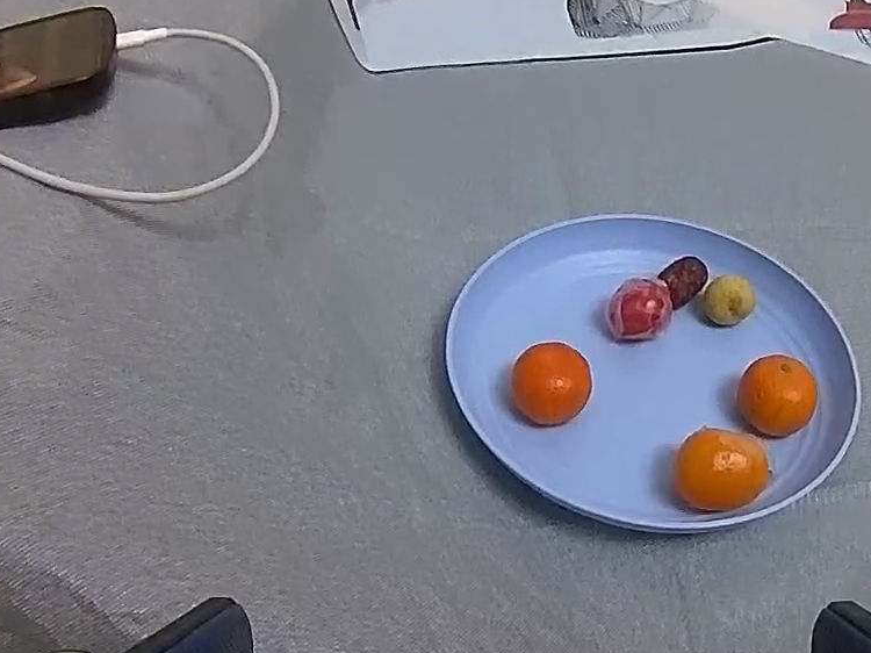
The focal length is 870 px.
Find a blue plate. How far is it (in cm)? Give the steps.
Pixel: (495, 345)
Edges: (453, 305), (852, 444)
Apparent span = √((852 − 453)² + (444 − 305)²) = 423 px
Actual span ≈ 19.9 cm
Distance from the camera = focal length × actual span / apparent span = 870 × 19.9 / 423 = 40.9 cm
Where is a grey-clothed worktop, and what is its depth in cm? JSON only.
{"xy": [100, 380], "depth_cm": 25.8}
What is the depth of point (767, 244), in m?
0.496
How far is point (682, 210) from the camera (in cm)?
51.2
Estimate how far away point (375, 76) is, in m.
0.592
